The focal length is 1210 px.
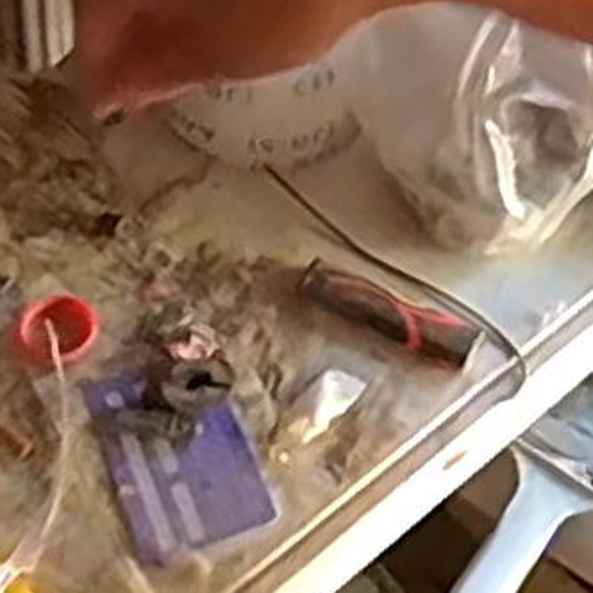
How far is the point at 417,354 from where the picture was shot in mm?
507

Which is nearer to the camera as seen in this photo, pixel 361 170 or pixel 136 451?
pixel 136 451

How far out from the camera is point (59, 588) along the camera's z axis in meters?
0.461

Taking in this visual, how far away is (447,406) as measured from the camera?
1.626 feet

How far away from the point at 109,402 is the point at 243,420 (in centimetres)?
5.7

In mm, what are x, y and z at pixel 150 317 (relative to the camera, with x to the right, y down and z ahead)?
(-63, 9, 525)

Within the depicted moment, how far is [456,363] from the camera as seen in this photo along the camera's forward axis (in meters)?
0.506

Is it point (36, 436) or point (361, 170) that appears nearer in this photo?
point (36, 436)

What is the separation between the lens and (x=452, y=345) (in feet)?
1.662

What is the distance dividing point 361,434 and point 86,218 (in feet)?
0.550

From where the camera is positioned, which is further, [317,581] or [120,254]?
[120,254]

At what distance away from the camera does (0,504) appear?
47.7cm

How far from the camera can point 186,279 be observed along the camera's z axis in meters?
0.536

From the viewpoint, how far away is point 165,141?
57.2cm

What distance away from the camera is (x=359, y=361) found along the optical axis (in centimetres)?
50.9

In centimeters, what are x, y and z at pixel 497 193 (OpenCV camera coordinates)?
(8.4, -4.3, 50.9)

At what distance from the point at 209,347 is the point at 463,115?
0.145 m

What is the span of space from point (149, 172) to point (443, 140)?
14.1 cm

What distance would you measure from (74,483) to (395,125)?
20.5 centimetres

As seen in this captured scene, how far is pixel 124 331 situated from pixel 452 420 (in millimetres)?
144

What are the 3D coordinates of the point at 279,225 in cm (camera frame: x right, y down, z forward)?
(-0.8, -3.2, 54.8)
